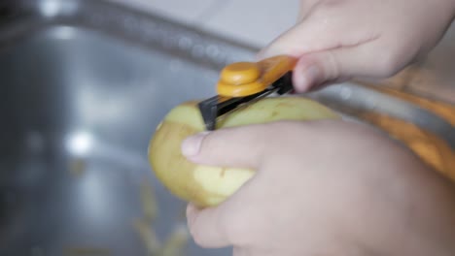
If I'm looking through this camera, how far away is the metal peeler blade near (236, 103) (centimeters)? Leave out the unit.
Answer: 46.2
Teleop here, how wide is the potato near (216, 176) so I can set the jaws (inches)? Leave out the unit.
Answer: 2.2
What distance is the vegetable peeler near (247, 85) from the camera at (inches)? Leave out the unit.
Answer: 17.9
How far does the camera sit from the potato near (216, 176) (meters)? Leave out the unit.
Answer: 0.456
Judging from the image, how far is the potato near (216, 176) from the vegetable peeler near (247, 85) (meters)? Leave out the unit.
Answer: 0.055
